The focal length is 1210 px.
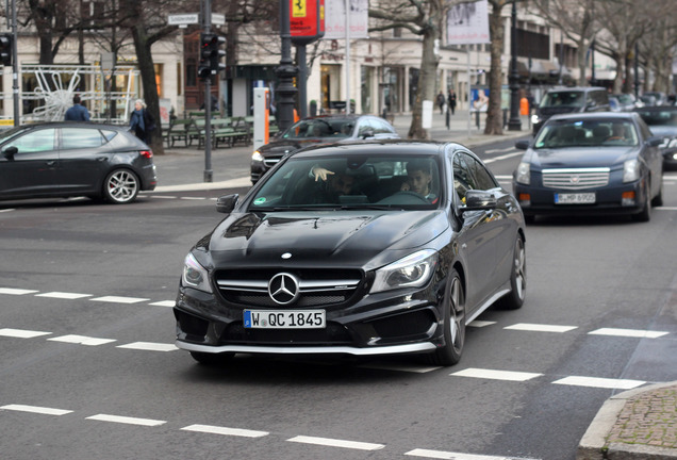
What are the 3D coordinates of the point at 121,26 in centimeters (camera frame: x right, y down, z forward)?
(-630, -593, 3506)

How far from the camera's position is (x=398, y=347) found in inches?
288

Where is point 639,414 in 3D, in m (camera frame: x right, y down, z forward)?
(1.50, 0.92, 6.02)

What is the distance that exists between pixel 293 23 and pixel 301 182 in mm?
23178

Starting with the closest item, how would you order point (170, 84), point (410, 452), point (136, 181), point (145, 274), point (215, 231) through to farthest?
point (410, 452) < point (215, 231) < point (145, 274) < point (136, 181) < point (170, 84)

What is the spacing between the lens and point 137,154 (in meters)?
22.3

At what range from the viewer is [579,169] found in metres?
16.8

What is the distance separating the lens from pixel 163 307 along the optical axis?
10.5 meters

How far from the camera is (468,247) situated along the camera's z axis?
27.8 feet

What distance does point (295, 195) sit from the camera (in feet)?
28.6

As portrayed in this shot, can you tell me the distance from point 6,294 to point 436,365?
17.2 feet

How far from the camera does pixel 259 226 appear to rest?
8023mm

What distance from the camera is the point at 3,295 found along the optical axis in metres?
11.4

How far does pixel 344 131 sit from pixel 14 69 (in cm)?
864

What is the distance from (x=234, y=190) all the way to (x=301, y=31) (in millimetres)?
7461

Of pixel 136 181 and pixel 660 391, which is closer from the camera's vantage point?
pixel 660 391

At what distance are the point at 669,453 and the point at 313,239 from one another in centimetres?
292

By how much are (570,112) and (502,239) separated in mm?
30699

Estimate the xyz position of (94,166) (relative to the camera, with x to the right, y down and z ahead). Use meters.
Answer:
(-4.39, -1.14, 21.67)

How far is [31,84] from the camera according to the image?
54344 millimetres

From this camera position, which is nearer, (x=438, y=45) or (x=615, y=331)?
(x=615, y=331)

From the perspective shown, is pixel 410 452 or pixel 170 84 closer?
pixel 410 452

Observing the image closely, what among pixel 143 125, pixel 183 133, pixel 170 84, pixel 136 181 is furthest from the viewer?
pixel 170 84
